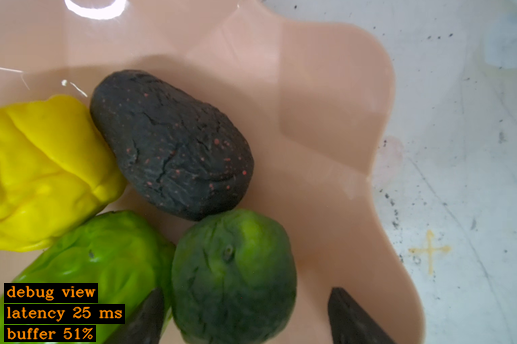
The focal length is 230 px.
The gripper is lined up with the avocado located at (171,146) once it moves 31 mm to the left and 53 mm up.
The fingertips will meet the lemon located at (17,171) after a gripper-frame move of 87 mm to the left, 49 mm up and 17 mm forward.
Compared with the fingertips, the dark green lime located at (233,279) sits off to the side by 4 mm to the left.
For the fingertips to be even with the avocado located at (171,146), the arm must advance 30 mm.
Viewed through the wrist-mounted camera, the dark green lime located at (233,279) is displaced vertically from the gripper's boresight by 21 mm up.
